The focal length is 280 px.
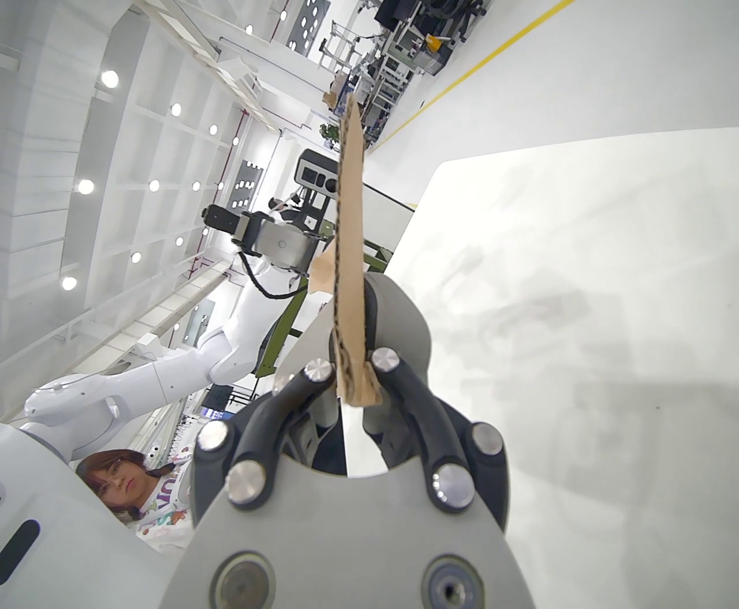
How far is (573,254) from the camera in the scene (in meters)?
0.24

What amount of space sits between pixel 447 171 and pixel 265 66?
5.32 metres

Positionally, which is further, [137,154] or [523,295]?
[137,154]

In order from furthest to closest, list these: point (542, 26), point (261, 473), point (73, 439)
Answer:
point (542, 26), point (73, 439), point (261, 473)

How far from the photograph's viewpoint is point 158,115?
4.16 meters

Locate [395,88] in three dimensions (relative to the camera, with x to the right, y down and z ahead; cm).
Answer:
(52.2, -310.3, 417.4)

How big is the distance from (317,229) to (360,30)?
5.39m

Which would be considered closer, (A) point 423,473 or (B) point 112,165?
(A) point 423,473

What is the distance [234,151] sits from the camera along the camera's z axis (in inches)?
246.51

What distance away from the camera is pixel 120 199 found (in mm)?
4289

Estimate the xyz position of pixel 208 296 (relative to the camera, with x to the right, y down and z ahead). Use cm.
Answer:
(-342.5, 16.7, 612.1)

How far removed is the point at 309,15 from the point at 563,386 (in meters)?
6.63

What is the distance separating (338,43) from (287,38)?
3.807 ft

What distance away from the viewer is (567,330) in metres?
0.22

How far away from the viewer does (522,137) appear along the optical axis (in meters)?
1.36

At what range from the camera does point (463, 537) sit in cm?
5.0

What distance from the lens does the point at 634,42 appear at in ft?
2.96
